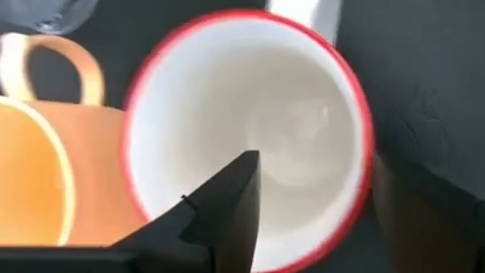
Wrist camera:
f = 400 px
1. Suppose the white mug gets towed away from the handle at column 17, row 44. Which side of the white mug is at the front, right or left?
right
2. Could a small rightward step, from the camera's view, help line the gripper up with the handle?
no
